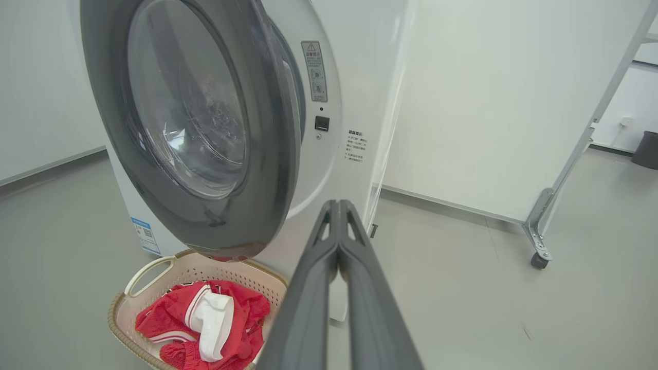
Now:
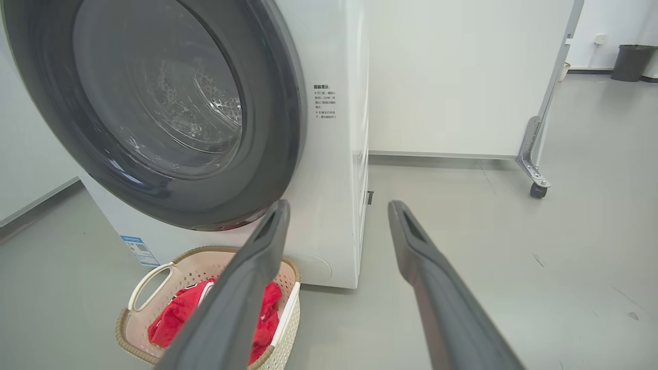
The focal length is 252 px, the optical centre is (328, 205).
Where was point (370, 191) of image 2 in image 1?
[374, 224]
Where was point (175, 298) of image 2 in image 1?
[169, 292]
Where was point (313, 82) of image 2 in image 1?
[349, 127]
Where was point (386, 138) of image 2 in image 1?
[401, 177]
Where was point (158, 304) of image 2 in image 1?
[152, 294]
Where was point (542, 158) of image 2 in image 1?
[549, 229]
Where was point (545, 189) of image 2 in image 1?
[546, 261]
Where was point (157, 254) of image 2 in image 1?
[161, 242]
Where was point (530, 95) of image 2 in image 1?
[547, 167]
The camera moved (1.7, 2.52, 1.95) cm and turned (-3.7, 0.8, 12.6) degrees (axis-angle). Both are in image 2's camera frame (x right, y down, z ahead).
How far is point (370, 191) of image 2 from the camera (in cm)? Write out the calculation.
Match in image 1: (374, 224)
Lens distortion: small
Corrected for the turn = (374, 224) rotated by (3.7, -0.8, -12.6) degrees = (372, 198)
Parallax in y = 198 − 191 = 7 px, too small to triangulate
Depth by eye ≈ 96.2 cm
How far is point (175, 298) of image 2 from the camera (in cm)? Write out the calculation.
Match in image 1: (169, 292)
Lens distortion: small
Corrected for the turn = (169, 292) rotated by (3.7, -0.8, -12.6) degrees = (189, 307)
Parallax in x = 189 − 175 = 14 px
Pixels from centre = 189 − 328 = -139 px
Depth = (focal length × move right − pixels from centre × move ahead) ÷ parallax = (252 × 1.7 − (-139) × 1.95) ÷ 14 = (428.4 − (-271.05)) ÷ 14 = 699.45 ÷ 14 = 50.0 cm
